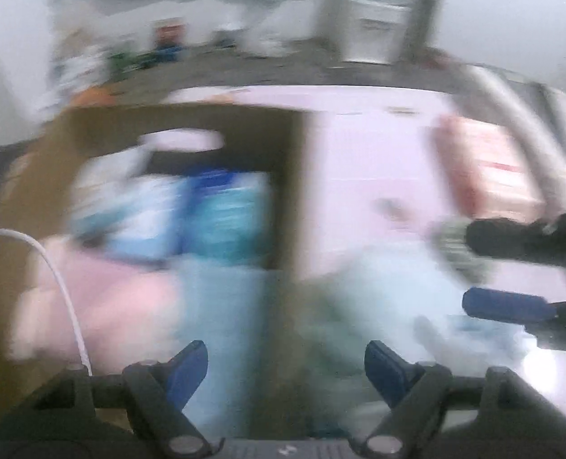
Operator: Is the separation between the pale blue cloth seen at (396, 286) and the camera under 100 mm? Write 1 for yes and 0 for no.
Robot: 0
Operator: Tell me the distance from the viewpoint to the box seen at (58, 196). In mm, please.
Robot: 323 mm
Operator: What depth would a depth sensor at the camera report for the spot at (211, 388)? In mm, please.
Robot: 216 mm
